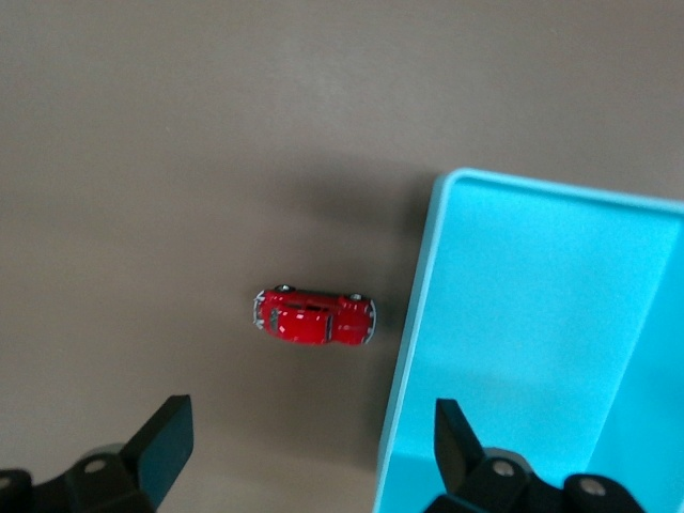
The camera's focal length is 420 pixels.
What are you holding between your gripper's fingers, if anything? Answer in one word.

Nothing

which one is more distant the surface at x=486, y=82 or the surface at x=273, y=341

the surface at x=273, y=341

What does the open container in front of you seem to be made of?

It seems to be made of plastic.

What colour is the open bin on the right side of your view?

Bright light blue

